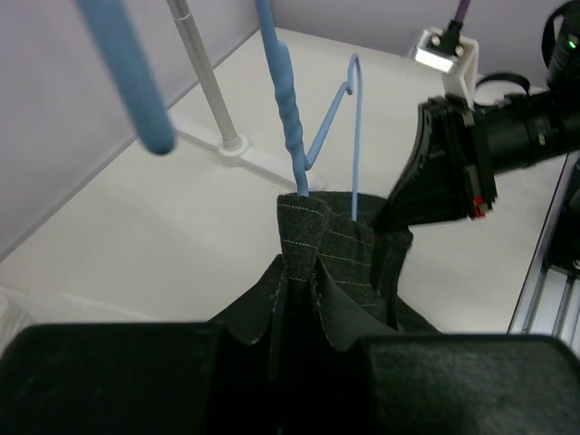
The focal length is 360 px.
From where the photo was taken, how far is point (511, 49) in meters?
0.656

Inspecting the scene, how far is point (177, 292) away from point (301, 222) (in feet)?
1.442

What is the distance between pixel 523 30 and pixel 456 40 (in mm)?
505

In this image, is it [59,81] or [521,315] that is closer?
[521,315]

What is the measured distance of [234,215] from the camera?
1.870ft

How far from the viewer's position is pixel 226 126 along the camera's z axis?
577 mm

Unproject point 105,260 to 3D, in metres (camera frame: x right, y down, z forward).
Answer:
(-0.298, 0.067, 0.554)

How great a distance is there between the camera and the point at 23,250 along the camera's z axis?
58.7 cm

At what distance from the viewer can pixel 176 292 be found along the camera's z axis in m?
0.509

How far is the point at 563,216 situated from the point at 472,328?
21.2 cm

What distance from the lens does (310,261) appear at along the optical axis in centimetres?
11.8

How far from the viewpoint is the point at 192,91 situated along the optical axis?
77.0 centimetres

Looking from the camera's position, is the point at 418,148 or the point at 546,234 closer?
the point at 418,148

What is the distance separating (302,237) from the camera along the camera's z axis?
118 mm

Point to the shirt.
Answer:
(331, 259)

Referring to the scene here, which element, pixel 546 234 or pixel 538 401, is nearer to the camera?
pixel 538 401

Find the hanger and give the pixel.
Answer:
(291,118)

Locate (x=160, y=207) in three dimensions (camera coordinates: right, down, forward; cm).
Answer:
(-22.7, -1.7, 59.9)

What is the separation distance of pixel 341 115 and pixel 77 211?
0.507 metres
